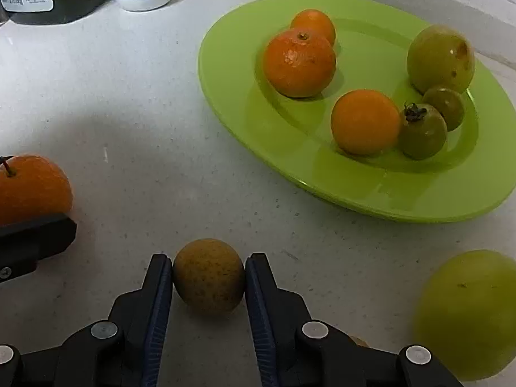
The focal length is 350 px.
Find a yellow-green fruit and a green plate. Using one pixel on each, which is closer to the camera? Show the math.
Yellow-green fruit: pixel (207, 274), depth ≈ 11.2 cm
Green plate: pixel (478, 167), depth ≈ 14.9 cm
Comparison: 11.2 < 14.9
Closer: yellow-green fruit
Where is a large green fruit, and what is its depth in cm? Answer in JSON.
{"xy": [440, 54], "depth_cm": 16.9}
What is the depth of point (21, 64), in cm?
24.5
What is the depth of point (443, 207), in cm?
13.1
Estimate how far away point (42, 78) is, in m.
0.23
